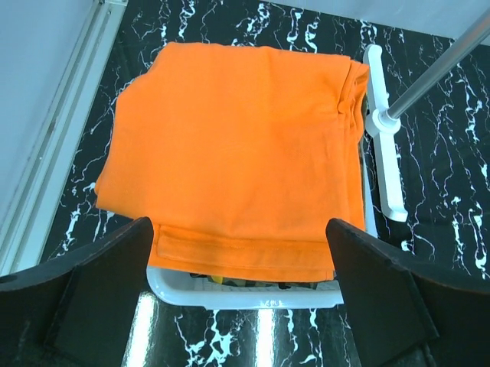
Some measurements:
(1) Determine the physical width of the orange trousers seen at (237, 144).
[1] 130 mm
[2] 600 mm
[3] 60 mm
[4] 279 mm
Solution: 4
(2) i need the depth for the basket seen at (252, 300)
[1] 180 mm
[2] 314 mm
[3] 103 mm
Solution: 2
